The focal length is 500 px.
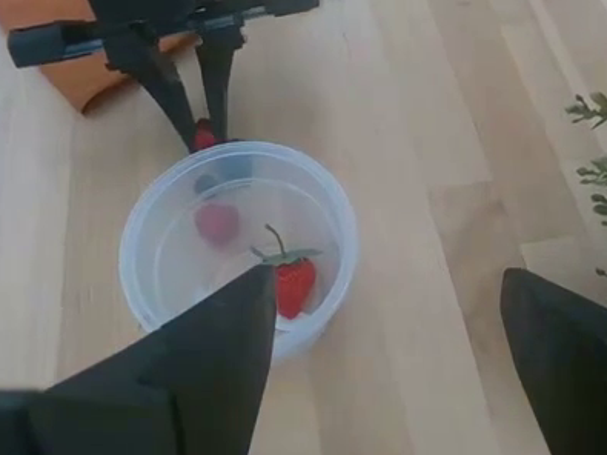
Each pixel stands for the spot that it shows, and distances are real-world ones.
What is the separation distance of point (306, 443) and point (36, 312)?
177 millimetres

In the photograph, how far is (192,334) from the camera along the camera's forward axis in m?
0.073

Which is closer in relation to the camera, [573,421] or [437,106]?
[573,421]

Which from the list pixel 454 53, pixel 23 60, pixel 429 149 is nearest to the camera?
pixel 23 60

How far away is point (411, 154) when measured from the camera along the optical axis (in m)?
0.335

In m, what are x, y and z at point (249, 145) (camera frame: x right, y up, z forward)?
(-0.026, 0.041, 0.253)

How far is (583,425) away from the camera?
7.5cm

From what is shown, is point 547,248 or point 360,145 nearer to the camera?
point 547,248

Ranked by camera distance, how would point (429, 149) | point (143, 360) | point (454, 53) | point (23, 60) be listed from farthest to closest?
point (454, 53)
point (429, 149)
point (23, 60)
point (143, 360)

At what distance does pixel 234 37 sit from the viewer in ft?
1.000

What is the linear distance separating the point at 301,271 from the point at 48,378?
153 millimetres

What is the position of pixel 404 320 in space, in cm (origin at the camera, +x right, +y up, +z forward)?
(5.9, -5.4, 28.8)

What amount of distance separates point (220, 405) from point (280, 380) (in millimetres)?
217

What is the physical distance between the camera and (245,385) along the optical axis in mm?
83

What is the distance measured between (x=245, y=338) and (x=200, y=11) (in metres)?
0.262

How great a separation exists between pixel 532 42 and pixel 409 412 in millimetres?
290

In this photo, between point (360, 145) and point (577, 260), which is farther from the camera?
point (360, 145)

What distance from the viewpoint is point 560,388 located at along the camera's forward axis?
0.081 m

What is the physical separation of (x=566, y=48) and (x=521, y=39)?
34 mm

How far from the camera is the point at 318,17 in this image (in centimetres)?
39.8

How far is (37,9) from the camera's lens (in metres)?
0.417

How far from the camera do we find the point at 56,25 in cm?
28.6

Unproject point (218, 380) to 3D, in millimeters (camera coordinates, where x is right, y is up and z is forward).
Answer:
(-11, -21, 70)
